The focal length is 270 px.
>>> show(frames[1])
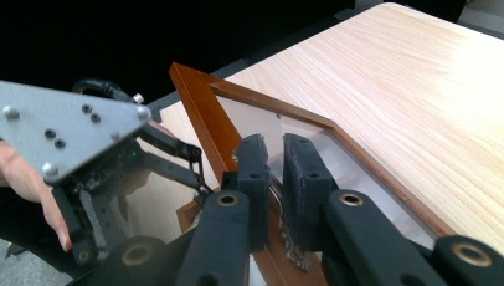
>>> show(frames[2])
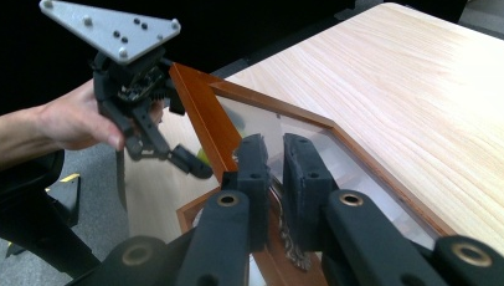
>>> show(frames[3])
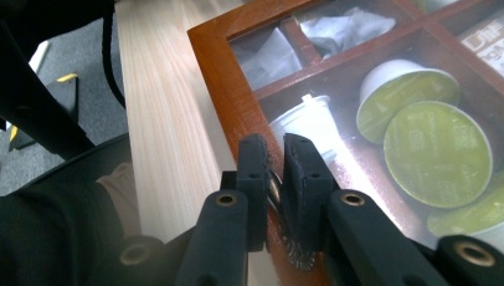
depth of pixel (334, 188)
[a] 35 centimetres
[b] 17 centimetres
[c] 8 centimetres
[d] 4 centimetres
c
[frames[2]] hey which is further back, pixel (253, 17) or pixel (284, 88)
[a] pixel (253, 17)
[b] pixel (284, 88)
a
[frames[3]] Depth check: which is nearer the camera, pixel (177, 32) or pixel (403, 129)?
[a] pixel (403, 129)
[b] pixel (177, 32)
a
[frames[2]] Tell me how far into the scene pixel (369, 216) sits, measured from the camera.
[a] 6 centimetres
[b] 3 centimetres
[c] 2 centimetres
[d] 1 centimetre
a
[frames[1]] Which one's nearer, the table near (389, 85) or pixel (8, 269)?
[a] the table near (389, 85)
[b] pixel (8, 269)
a
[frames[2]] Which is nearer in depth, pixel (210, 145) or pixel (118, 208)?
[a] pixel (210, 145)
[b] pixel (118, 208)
a
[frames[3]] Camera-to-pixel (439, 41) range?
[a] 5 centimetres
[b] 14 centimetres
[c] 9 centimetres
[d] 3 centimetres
b
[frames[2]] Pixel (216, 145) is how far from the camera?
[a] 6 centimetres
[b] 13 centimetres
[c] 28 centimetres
b
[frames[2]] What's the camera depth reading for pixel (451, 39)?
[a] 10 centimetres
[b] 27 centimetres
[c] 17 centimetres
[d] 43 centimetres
d
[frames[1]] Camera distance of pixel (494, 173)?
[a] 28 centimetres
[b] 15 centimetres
a
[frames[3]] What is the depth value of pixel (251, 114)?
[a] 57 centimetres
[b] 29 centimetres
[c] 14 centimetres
c
